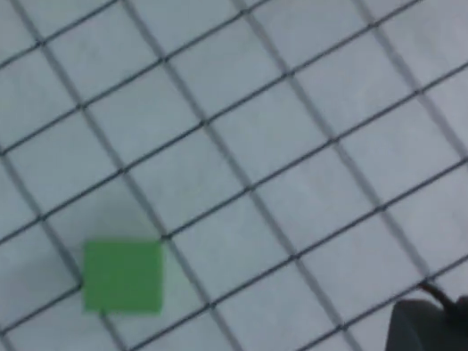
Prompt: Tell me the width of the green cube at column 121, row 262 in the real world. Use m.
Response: about 0.035 m

